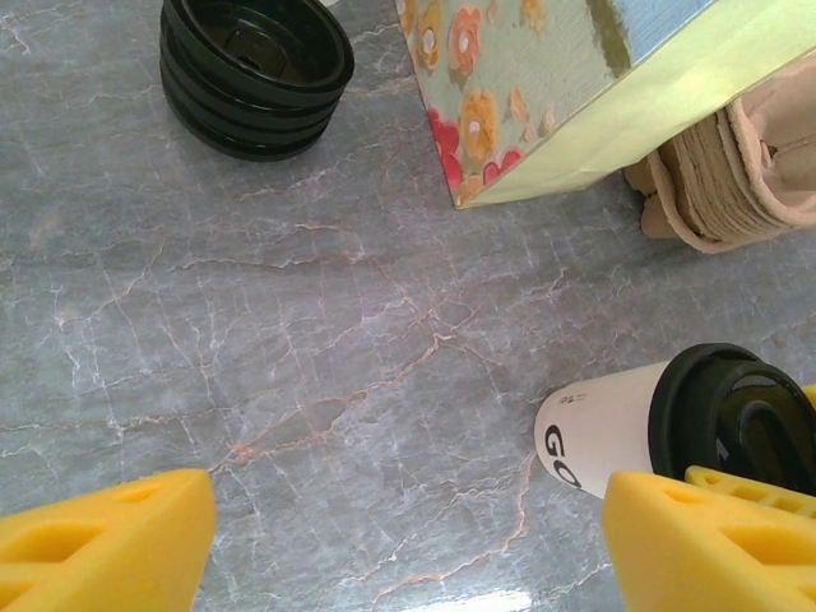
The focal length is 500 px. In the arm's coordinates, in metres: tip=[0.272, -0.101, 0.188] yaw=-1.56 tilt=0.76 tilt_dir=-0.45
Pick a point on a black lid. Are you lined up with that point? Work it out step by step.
Black lid: pixel (729, 413)
Where the gripper would land, going straight down: (279, 444)
Offset right in the picture ≈ 0.166 m
Offset up in the picture ≈ 0.013 m
Picture right, in the arm's axes = (cos(yaw), sin(yaw)) = (cos(-1.56), sin(-1.56)) = (0.011, -1.000)
Picture up, in the arm's axes = (-sin(yaw), cos(yaw)) = (1.000, 0.011)
Move = offset right × picture right + offset up × picture up = 0.166 × (0.011, -1.000) + 0.013 × (1.000, 0.011) = (0.015, -0.166) m
New position = tip + move = (0.272, -0.101) + (0.015, -0.166) = (0.287, -0.267) m
Length of the move = √(0.015² + (-0.166)²) = 0.167 m
Lined up (within 0.02 m)? 0.167 ≥ 0.02, so no
